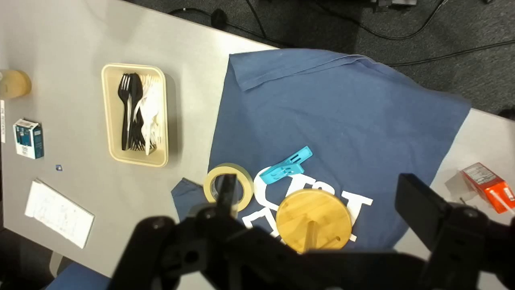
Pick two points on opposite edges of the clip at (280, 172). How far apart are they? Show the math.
True span ≈ 12.0 cm
Edge pixels: (264, 182), (311, 155)
Span in the image = √((311 - 264)² + (182 - 155)²) = 54 px
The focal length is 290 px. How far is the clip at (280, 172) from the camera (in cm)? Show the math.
Depth = focal length × true span / span in the image = 290 × 12.0 / 54 = 64.4 cm
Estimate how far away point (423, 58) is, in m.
1.175
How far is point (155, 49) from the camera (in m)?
0.633
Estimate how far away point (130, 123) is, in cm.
69.2
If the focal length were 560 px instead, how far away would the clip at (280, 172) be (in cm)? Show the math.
Depth = focal length × true span / span in the image = 560 × 12.0 / 54 = 124.4 cm
